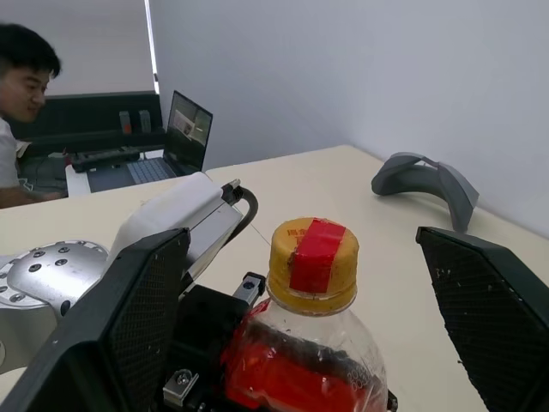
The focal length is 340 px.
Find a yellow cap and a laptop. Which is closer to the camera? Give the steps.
Yellow cap: pixel (311, 281), depth ≈ 9.8 cm
Laptop: pixel (190, 124), depth ≈ 88.9 cm
Compare the depths: 9.8 < 88.9
Closer: yellow cap
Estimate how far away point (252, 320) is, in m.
0.12
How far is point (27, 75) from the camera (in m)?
0.89
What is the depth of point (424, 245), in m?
0.10
